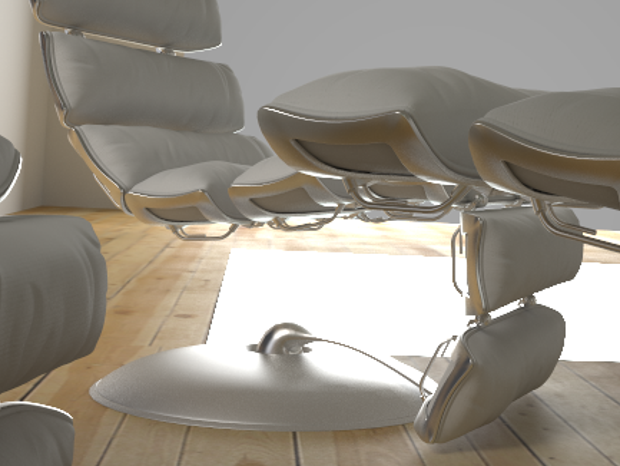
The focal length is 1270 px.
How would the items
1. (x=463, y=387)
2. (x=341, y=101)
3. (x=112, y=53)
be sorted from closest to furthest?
(x=341, y=101), (x=463, y=387), (x=112, y=53)

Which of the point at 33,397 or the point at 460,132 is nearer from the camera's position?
the point at 460,132

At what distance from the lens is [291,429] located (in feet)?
5.62

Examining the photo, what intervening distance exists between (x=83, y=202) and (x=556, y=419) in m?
5.76

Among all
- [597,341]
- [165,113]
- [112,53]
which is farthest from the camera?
[597,341]

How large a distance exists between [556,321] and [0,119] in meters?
4.47

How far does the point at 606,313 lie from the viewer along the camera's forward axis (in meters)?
3.20

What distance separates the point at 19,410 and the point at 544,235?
33.7 inches

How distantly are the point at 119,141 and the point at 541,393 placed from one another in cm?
79

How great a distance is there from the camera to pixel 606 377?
222 centimetres

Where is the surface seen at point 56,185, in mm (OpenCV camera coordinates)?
(-1421, -275, 7347)

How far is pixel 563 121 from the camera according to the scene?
2.57 feet

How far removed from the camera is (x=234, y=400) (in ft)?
5.76

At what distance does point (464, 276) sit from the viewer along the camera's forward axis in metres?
4.08

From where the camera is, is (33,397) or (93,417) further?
(33,397)

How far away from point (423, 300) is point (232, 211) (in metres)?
1.62

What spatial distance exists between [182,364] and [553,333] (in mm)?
565

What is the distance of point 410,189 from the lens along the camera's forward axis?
163 centimetres

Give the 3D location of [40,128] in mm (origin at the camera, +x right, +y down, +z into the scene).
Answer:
(-1473, -583, 7146)

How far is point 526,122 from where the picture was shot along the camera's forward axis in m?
0.79

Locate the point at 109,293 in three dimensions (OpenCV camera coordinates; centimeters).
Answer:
(-49, 14, 321)

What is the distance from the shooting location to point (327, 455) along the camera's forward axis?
159cm
